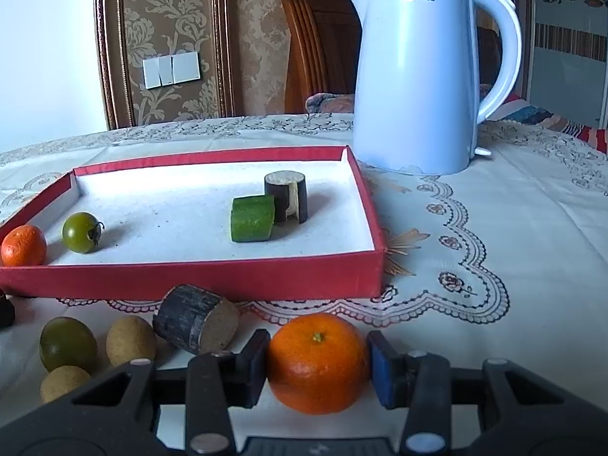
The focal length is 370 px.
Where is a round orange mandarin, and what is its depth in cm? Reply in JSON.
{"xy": [318, 363], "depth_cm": 11.8}
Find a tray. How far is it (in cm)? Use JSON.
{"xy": [181, 276], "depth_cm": 20.5}
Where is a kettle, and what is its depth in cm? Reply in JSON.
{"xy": [413, 79], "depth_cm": 36.3}
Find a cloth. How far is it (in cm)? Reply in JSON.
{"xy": [550, 241], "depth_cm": 27.3}
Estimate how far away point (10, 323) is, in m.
0.191
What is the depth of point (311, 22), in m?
1.144
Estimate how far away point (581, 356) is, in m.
0.167
